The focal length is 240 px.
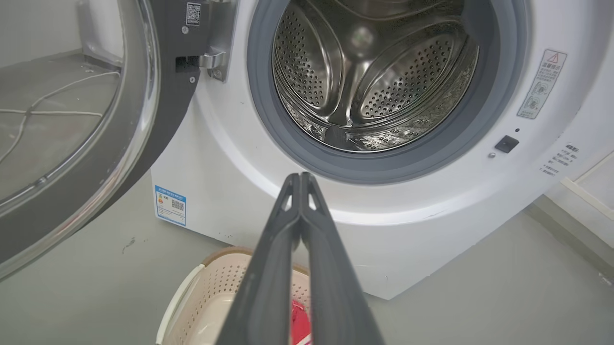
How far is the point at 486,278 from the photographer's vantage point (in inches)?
31.47

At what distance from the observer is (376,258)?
0.494m

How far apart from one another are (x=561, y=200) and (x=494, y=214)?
61.97 inches

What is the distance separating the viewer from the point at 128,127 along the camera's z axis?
0.618 feet

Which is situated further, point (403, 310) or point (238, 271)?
point (403, 310)

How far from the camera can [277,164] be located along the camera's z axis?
0.418m

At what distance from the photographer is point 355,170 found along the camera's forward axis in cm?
40.0

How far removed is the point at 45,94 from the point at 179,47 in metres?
0.122

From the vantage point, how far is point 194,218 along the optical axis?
1.728ft

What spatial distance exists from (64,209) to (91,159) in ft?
0.158

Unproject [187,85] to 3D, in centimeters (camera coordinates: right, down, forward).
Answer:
(-14.1, -9.9, 28.4)

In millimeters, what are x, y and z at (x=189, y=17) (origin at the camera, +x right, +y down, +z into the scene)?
(-118, -154, 237)

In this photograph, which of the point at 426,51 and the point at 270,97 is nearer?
the point at 270,97

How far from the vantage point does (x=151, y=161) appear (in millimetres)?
302

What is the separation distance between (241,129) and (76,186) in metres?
0.224

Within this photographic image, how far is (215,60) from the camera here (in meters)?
0.305

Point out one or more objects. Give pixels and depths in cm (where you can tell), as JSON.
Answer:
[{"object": "drum", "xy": [373, 72], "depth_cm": 66.1}, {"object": "thin cord", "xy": [62, 113]}]

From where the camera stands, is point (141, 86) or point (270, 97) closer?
point (141, 86)
